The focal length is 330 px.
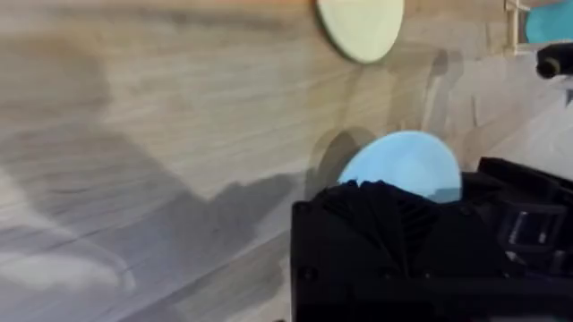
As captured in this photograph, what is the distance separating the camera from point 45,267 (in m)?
0.137

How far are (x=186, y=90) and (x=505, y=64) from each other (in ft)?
1.822

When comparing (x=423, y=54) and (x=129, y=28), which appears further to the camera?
(x=423, y=54)

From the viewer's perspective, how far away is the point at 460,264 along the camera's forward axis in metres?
0.134

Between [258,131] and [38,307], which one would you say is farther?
[258,131]

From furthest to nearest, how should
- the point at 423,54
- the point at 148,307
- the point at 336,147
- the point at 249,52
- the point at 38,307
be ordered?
1. the point at 423,54
2. the point at 336,147
3. the point at 249,52
4. the point at 148,307
5. the point at 38,307

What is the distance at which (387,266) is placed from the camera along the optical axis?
0.437ft

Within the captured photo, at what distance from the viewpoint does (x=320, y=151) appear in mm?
242

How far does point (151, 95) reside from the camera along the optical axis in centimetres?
15.6

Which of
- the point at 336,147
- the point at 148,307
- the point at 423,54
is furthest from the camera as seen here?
the point at 423,54

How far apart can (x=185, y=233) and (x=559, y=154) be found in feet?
3.523

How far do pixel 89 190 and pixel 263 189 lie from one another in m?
0.098

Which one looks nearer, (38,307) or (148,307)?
(38,307)

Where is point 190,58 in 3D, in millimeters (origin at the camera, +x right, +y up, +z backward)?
(-48, 54, -167)

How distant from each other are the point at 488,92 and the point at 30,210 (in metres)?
0.548

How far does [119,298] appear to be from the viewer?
0.520 ft

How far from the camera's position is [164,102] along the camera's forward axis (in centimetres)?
16.1

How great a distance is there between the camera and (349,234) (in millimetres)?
148

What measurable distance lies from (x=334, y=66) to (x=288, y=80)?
48 mm

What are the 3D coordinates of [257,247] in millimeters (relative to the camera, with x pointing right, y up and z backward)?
(-17, -54, -211)

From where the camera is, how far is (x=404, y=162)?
211 mm

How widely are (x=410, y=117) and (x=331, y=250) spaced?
23.3 centimetres

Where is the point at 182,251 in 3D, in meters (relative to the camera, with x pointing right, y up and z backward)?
(-0.055, -0.048, -0.177)
